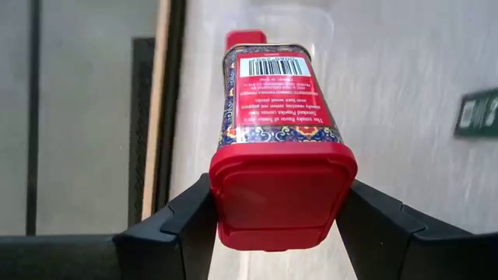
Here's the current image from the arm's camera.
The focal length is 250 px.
To fit around the red paprika tin, the fingers should spread 1.5 inches.
The length of the red paprika tin is about 3.6 inches.
The depth of the red paprika tin is 2.7 inches.
